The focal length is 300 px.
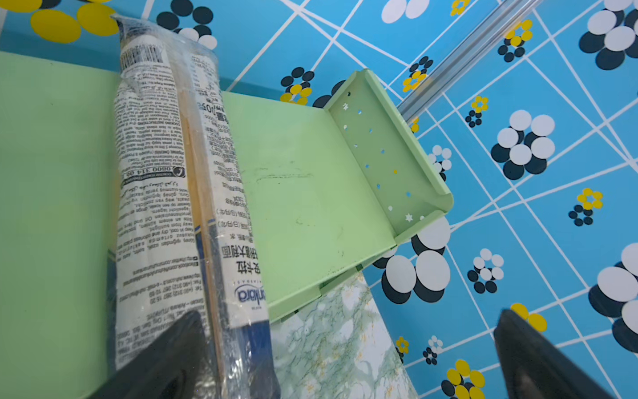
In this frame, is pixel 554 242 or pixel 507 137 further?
pixel 507 137

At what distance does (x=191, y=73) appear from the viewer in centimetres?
23.5

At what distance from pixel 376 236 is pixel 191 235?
0.685ft

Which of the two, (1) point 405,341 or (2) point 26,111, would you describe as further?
(1) point 405,341

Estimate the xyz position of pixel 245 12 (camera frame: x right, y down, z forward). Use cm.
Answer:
(-8.3, -20.0, 32.6)

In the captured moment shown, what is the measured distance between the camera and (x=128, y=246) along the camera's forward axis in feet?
0.539

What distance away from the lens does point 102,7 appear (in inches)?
10.87

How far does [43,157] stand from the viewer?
0.182 metres

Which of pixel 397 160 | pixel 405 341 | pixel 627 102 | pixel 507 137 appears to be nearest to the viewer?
pixel 397 160

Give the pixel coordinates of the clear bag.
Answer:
(175, 183)

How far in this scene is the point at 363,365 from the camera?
1.949 ft

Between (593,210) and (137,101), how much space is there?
61.1cm

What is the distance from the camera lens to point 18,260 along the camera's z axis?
15.8 centimetres

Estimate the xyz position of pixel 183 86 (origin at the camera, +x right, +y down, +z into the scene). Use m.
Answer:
(-0.099, -0.079, 0.222)

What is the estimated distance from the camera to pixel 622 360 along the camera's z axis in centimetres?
44.1

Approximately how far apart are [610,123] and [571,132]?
0.164 ft

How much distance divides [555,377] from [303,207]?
0.758 feet

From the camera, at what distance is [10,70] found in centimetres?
19.1
